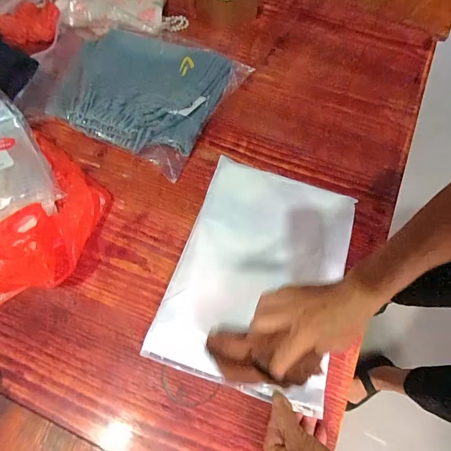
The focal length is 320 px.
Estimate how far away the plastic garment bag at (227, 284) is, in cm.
45.4
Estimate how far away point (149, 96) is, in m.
0.542
